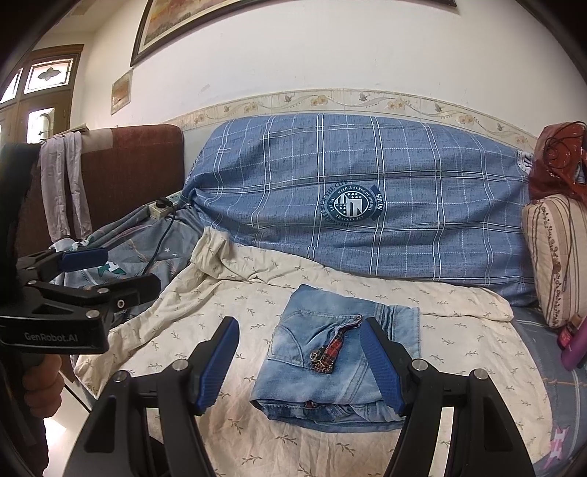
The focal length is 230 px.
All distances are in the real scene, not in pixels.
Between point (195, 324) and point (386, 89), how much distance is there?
0.955 metres

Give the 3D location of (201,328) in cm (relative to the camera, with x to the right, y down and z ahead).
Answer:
(-17.8, 12.9, 37.3)

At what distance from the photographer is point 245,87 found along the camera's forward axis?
76.1 cm

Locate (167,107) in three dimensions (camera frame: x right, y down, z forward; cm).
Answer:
(-73.4, -84.4, 89.0)

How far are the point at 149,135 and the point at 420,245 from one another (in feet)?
3.640

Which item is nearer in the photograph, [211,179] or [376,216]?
[376,216]

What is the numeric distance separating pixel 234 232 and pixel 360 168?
0.381 metres

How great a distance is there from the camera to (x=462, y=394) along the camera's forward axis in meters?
0.058

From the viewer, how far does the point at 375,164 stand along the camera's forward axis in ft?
1.689

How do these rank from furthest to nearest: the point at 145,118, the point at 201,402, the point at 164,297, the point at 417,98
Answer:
the point at 145,118 → the point at 417,98 → the point at 164,297 → the point at 201,402

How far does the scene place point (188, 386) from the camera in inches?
2.66

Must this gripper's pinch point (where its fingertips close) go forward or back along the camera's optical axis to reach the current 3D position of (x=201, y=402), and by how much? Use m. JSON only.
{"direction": "back", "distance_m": 0.066}

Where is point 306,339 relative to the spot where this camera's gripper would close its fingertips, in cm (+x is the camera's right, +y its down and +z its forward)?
(1.1, 7.0, 15.1)

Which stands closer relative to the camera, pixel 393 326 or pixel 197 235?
pixel 393 326

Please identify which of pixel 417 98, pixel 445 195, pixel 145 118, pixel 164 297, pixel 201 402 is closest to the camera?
pixel 201 402

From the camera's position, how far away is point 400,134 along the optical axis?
19.43 inches

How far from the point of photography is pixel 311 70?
0.663 m

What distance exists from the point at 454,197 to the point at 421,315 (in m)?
0.322

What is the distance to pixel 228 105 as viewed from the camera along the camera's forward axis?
0.816 metres

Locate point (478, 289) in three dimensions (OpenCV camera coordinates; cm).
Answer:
(44.1, 7.6, 41.5)

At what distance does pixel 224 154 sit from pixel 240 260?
33.6cm

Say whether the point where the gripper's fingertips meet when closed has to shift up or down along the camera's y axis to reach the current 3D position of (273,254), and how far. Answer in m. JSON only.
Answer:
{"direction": "up", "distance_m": 0.046}

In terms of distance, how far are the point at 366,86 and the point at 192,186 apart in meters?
0.726

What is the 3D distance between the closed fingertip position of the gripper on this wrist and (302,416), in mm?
152

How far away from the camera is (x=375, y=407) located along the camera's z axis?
0.646ft

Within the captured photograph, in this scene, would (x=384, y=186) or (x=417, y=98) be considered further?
(x=417, y=98)

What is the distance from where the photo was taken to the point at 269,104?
0.772 metres
